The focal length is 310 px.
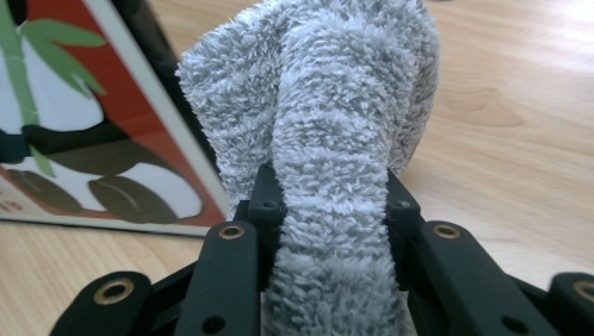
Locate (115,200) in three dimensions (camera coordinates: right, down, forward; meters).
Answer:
(-0.102, 0.018, 0.171)

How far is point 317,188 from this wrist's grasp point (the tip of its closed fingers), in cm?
3.2

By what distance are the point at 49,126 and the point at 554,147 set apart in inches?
9.40

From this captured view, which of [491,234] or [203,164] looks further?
[491,234]

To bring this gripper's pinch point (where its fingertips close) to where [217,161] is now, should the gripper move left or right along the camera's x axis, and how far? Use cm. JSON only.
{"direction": "left", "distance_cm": 3.6}

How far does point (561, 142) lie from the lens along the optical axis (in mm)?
151

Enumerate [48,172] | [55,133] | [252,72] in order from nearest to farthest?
[252,72]
[55,133]
[48,172]

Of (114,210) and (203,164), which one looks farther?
(114,210)

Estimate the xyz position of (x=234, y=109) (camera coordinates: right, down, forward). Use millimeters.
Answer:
(-18, -18, 92)

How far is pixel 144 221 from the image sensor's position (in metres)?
0.182

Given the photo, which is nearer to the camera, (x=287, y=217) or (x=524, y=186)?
(x=287, y=217)

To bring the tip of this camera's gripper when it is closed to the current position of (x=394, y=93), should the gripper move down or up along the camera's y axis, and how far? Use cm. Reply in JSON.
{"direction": "up", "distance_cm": 2.9}

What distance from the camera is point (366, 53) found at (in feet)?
0.265

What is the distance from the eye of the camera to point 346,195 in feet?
0.260

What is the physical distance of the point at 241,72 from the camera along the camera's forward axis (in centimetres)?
8.8

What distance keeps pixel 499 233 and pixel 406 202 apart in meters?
0.093

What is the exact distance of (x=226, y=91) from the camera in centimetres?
8.9

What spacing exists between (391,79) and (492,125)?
0.379 ft

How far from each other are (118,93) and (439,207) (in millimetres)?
153

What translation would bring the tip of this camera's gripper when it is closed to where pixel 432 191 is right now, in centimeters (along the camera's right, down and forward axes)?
(6.3, 0.3, 4.7)

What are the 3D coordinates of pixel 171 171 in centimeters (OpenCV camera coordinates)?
(-5.7, 0.1, 14.0)

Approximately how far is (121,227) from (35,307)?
81 mm

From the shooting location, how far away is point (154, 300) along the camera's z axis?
6.2 centimetres

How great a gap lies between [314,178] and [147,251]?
161mm

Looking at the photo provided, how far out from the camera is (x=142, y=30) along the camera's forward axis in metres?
0.093

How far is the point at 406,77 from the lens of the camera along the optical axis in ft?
0.276

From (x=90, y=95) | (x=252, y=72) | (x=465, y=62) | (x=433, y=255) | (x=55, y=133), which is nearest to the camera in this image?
(x=433, y=255)
